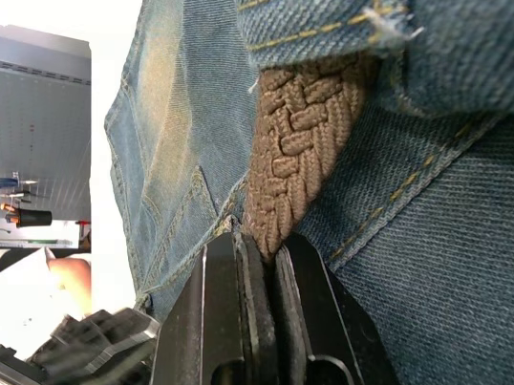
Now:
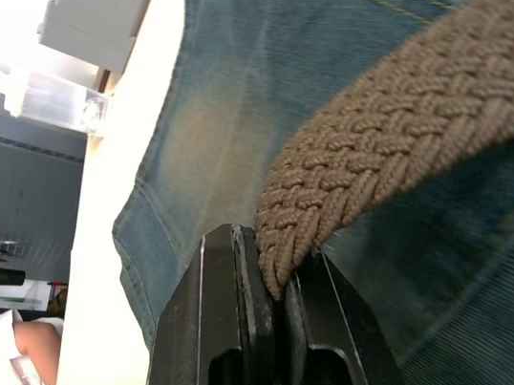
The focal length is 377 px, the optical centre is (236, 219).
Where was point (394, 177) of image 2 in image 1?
moved
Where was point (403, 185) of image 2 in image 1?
on the gripper
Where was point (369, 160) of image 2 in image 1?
moved
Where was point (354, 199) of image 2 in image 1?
moved
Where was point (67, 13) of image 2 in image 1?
out of view
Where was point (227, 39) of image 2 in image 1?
out of view
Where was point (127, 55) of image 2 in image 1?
out of view
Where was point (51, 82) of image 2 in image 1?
out of view
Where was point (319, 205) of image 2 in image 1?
moved
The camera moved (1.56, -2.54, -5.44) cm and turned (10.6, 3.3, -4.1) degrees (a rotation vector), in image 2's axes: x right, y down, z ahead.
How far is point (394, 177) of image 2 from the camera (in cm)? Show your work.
Same point in image 1: it moved, so can't triangulate
Estimated depth ≈ 6.2 cm
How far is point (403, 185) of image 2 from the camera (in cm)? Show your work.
Same point in image 1: it moves with the camera, so can't triangulate
Estimated depth ≈ 6.2 cm
